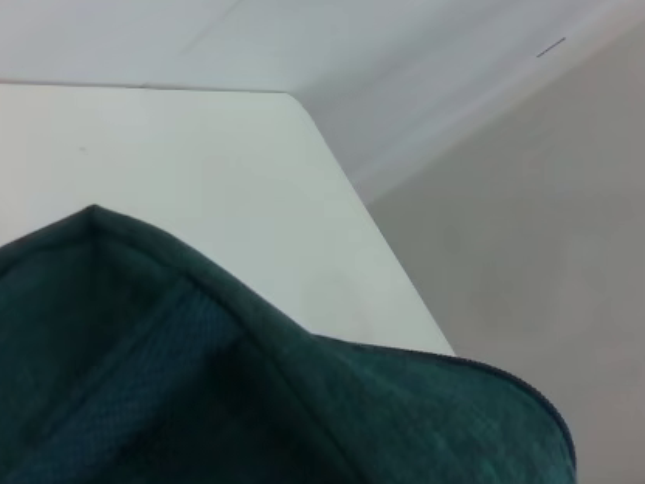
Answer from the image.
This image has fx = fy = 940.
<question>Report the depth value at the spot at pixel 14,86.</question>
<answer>Roughly 52.9 cm.</answer>
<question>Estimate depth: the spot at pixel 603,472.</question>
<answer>Roughly 163.6 cm.</answer>
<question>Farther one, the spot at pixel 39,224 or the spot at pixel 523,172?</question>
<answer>The spot at pixel 523,172.</answer>
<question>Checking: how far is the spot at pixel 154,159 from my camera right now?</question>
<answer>Roughly 60.8 cm.</answer>
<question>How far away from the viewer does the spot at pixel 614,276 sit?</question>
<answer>Roughly 155.6 cm.</answer>
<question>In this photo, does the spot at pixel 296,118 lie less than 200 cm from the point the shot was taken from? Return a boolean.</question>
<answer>True</answer>
